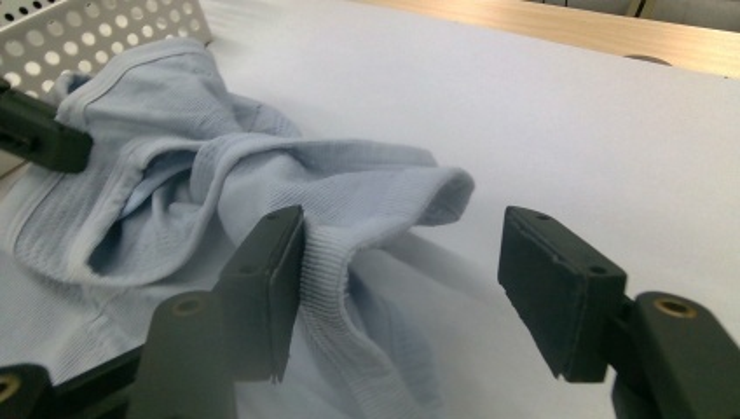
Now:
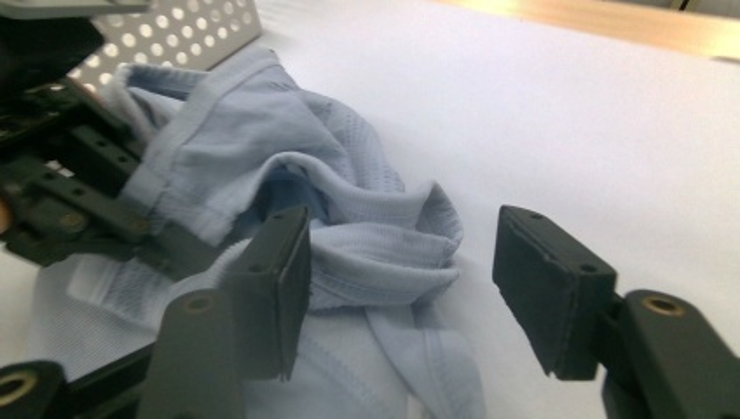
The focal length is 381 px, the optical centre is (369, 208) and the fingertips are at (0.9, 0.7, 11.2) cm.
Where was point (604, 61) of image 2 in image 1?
[530, 60]
